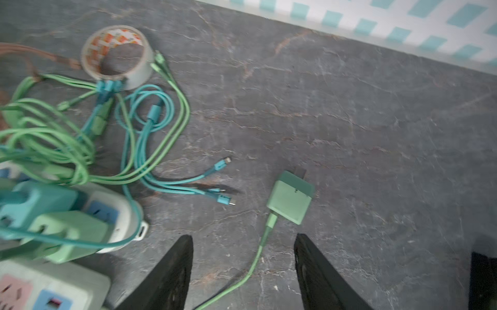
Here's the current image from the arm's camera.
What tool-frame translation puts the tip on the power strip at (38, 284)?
left 7.8 inches, down 3.8 inches and forward 1.2 inches

